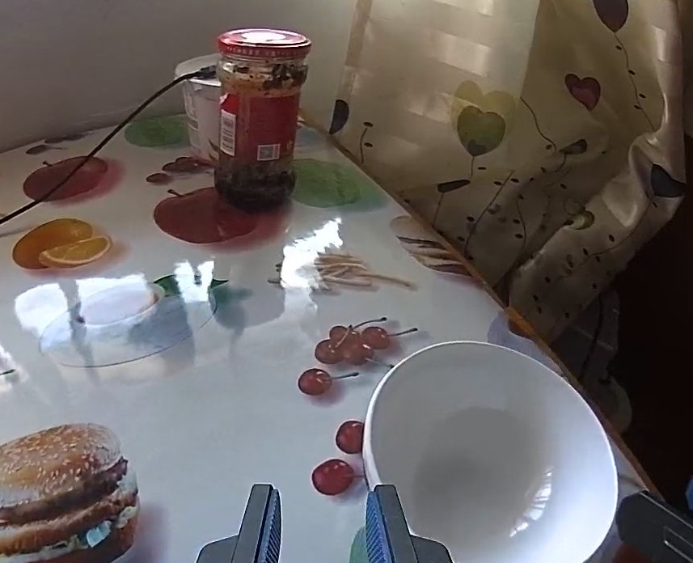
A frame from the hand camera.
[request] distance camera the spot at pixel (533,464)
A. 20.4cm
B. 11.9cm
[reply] A
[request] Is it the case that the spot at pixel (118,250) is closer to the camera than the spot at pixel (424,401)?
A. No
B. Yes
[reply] A
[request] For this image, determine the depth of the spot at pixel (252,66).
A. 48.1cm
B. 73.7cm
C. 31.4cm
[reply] C
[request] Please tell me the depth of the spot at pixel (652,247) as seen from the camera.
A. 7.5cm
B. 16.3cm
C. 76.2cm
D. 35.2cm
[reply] C
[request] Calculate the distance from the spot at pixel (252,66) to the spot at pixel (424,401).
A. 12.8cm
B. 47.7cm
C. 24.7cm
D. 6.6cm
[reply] C
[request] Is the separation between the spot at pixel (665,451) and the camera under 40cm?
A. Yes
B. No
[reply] B
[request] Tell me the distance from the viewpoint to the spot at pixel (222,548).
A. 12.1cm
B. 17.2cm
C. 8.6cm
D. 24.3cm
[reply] C
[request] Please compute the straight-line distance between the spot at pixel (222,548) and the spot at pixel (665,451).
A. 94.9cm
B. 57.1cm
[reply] A
